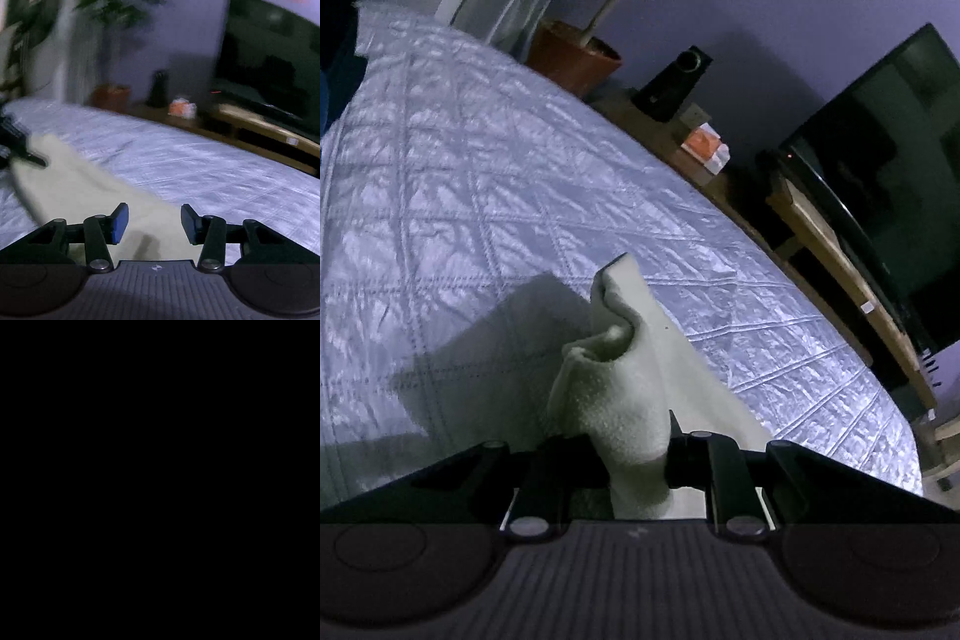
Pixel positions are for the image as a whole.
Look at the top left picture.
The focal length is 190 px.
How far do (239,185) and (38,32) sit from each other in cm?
135.3

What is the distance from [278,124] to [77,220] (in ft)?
3.36

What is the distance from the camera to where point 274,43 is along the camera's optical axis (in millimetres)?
663

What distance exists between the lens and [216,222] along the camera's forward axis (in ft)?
0.30

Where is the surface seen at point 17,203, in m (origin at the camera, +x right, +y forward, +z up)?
(-0.213, 0.217, -0.062)

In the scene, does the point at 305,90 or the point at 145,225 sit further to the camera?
the point at 305,90

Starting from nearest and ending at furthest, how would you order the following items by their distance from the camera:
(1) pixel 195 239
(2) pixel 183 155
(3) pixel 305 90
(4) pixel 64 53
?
(1) pixel 195 239 < (2) pixel 183 155 < (3) pixel 305 90 < (4) pixel 64 53

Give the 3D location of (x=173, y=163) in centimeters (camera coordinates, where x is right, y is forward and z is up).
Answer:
(2.8, 37.9, -0.7)

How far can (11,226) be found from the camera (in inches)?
7.19

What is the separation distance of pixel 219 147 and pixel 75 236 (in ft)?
1.52

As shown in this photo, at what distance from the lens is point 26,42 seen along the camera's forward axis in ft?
2.66

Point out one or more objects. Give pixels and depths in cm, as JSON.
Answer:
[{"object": "cream cloth", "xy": [96, 194], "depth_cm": 22.9}, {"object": "wooden shelf", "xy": [257, 124], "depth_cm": 84.1}, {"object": "dark TV", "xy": [290, 78], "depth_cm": 71.2}]

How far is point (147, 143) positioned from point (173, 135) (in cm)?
9.9

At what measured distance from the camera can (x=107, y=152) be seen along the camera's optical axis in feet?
1.22

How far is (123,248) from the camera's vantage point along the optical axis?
0.545ft

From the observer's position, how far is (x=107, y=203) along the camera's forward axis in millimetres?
216

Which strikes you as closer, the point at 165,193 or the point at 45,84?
the point at 165,193

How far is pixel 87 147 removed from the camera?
0.38 m
